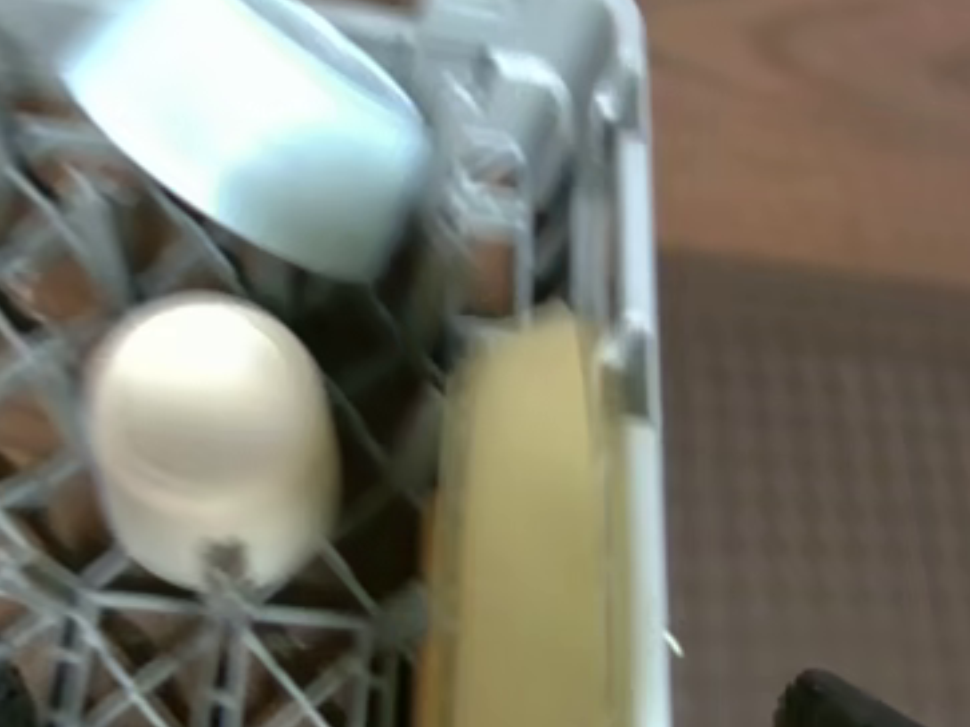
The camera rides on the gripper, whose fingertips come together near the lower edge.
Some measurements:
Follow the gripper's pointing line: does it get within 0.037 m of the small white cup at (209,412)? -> nope
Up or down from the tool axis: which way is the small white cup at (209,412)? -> down
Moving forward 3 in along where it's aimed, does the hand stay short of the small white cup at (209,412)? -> yep
